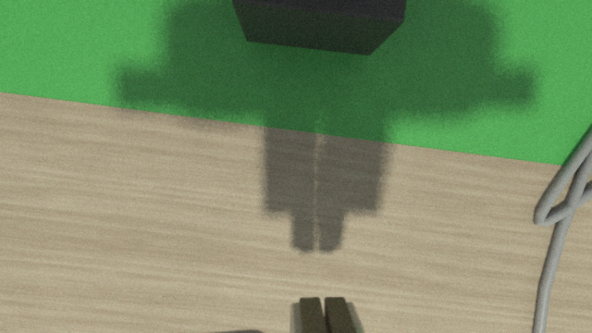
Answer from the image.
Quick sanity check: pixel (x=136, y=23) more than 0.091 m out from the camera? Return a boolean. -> True
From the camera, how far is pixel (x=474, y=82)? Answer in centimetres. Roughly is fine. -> Approximately 17 cm
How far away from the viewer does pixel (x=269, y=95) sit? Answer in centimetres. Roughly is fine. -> Approximately 17 cm
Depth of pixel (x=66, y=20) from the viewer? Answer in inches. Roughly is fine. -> Approximately 6 in
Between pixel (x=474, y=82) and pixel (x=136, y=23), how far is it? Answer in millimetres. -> Approximately 136 mm
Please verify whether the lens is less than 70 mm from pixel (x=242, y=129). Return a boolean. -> False
